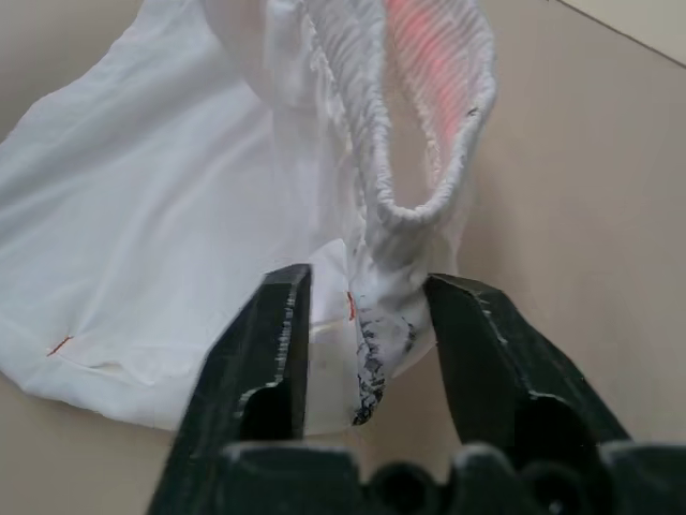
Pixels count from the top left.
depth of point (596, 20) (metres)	0.221
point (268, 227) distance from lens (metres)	0.194
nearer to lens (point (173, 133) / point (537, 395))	point (537, 395)
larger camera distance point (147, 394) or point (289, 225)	point (289, 225)
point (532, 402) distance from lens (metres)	0.062
